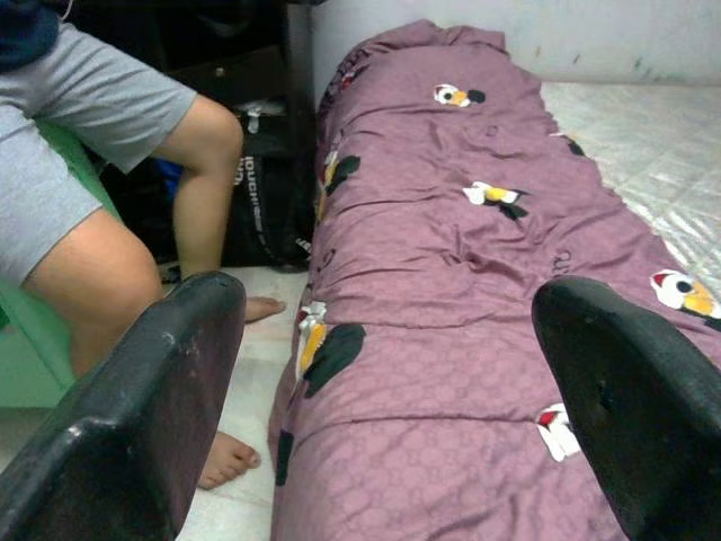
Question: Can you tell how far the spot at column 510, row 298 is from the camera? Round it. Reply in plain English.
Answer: 57 cm or so.

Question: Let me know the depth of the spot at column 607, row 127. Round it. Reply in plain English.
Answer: 110 cm or so.

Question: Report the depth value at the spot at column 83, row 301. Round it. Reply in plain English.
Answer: 51 cm from the camera.

